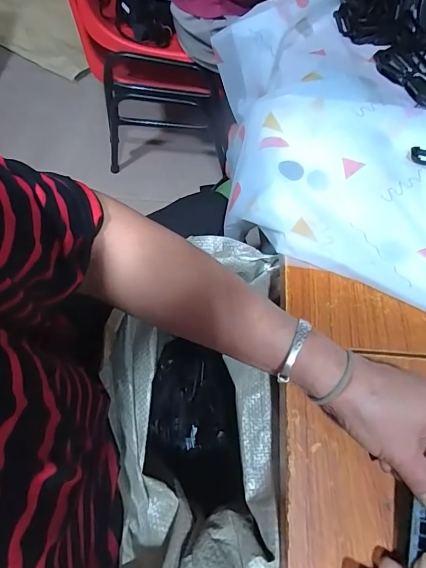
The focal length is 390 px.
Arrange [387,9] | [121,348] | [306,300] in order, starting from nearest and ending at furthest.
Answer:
[306,300] → [121,348] → [387,9]

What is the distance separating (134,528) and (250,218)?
13.46 inches

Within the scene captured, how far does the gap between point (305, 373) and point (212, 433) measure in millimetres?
414

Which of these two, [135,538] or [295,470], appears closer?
[295,470]

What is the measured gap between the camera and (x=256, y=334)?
297mm

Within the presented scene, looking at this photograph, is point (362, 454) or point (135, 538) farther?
point (135, 538)

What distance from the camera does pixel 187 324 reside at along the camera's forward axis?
31.4 centimetres

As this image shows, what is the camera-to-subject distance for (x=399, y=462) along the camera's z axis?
0.29 meters

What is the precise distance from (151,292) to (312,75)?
14.79 inches

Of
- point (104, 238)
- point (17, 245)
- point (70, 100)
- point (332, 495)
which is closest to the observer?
point (17, 245)

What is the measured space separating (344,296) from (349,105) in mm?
243

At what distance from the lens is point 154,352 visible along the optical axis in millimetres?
470

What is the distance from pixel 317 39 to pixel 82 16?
520mm

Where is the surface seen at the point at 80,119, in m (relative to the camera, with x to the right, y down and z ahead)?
(-0.453, -0.565, 1.289)

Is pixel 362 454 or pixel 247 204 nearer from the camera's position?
pixel 362 454

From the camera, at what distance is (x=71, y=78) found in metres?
1.25

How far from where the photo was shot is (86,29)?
77.2cm

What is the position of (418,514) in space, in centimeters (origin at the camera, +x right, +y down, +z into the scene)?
(15.7, 17.3, 31.6)

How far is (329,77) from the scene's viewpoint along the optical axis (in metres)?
0.47

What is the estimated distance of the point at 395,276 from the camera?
401mm

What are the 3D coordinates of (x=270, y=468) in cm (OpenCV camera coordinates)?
(5.9, 18.2, 41.9)

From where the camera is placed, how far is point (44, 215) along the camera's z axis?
251 millimetres

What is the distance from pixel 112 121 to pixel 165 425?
29.31 inches
